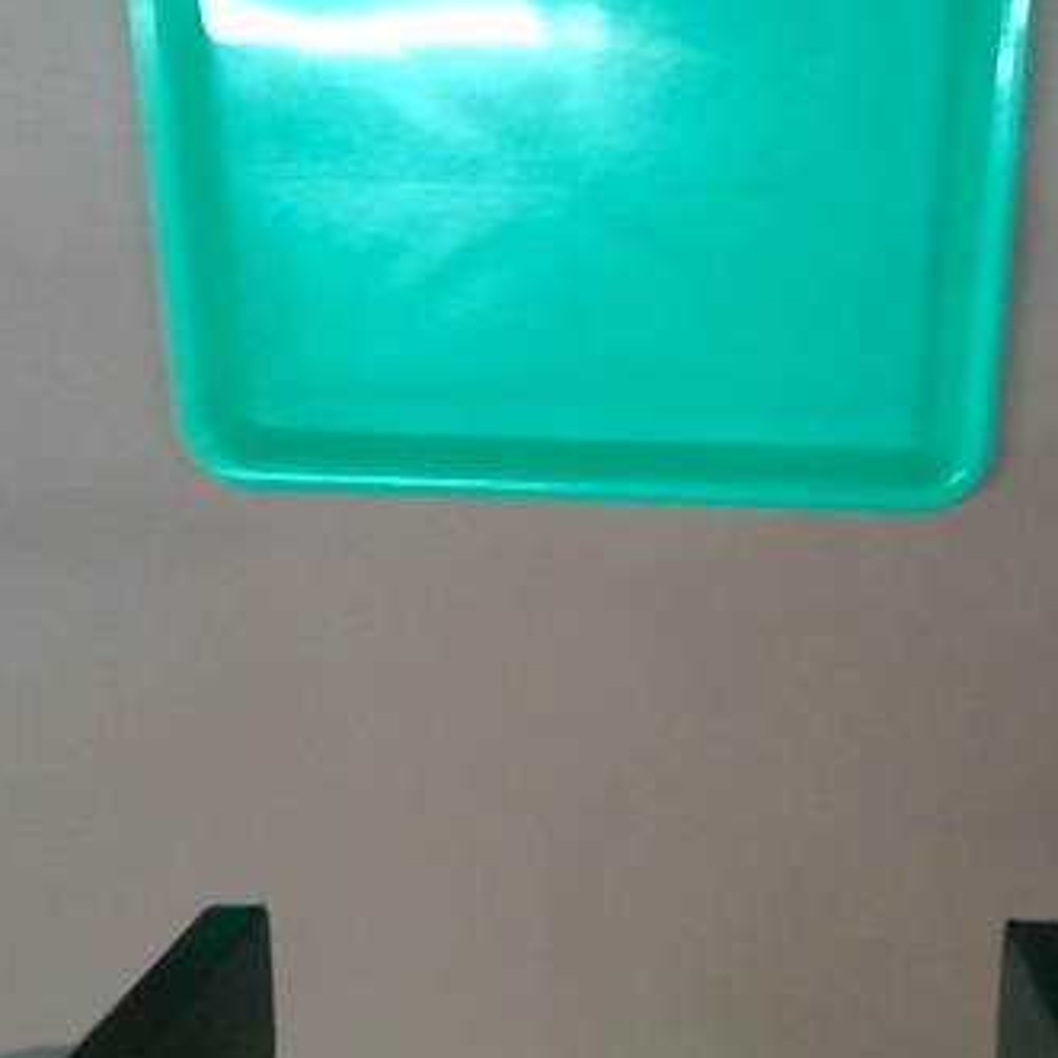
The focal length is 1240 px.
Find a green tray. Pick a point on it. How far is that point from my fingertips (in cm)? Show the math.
Where the fingertips would meet: at (638, 990), depth ≈ 16.4 cm
Green tray: at (589, 155), depth ≈ 49.6 cm
Ahead = object depth - fingertip depth = 49.6 - 16.4 = 33.2 cm
Right of the fingertips ≈ -4.0 cm
Down from the fingertips ≈ -20.9 cm
Straight-line distance = √(ahead² + right² + down²) = √(33.2² + (-4.0)² + (-20.9)²) = 39.4 cm
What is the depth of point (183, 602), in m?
0.569
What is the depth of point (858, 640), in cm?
55.9
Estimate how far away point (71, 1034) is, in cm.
65.4
